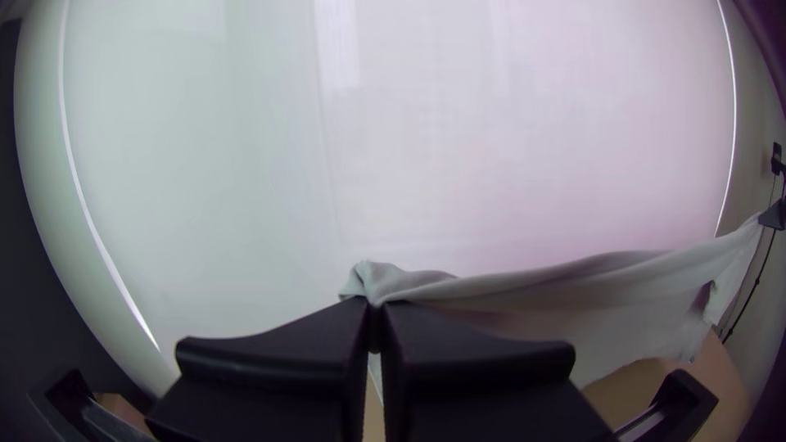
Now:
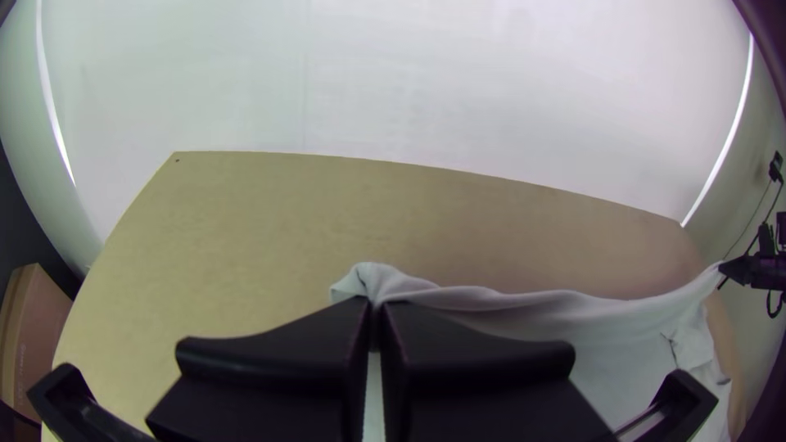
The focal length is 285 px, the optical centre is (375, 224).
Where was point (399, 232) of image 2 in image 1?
hidden
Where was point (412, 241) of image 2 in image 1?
hidden
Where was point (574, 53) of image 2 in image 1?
[563, 261]
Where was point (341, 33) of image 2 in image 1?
hidden
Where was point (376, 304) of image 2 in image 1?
on the gripper
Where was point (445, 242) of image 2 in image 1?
hidden
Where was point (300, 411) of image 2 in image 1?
on the gripper
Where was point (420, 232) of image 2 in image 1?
hidden
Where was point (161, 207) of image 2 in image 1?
hidden
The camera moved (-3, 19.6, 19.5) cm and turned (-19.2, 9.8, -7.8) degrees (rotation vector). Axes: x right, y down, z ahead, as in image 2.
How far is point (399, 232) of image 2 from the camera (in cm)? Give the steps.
In image 1: hidden, so can't triangulate
Depth ≈ 28.7 cm
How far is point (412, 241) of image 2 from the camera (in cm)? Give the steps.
In image 1: hidden, so can't triangulate
Depth ≈ 28.1 cm
